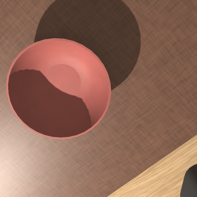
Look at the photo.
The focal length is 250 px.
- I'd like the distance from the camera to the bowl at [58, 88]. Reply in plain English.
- Somewhere near 41.2 cm.
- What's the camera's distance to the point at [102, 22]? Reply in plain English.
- The point at [102, 22] sits about 38.1 cm away.
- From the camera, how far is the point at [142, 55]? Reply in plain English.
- Close to 40.0 cm.
